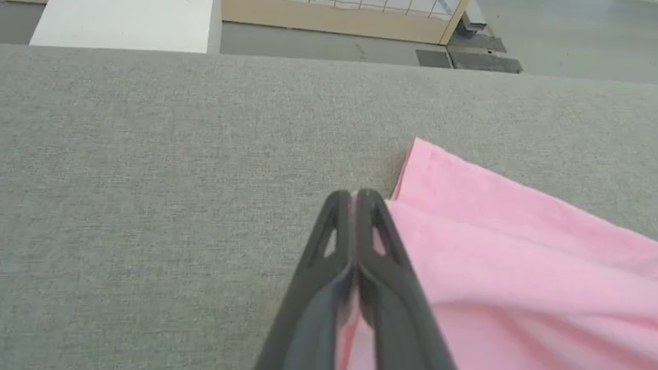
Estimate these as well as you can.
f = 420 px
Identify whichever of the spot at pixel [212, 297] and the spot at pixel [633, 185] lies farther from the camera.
spot at pixel [633, 185]
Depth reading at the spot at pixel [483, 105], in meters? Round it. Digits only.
0.30
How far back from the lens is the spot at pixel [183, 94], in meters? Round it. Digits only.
0.25
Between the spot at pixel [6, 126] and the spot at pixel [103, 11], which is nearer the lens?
spot at pixel [6, 126]
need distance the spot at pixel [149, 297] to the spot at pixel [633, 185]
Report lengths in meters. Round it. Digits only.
0.31
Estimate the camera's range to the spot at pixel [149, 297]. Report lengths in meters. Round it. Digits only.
0.19
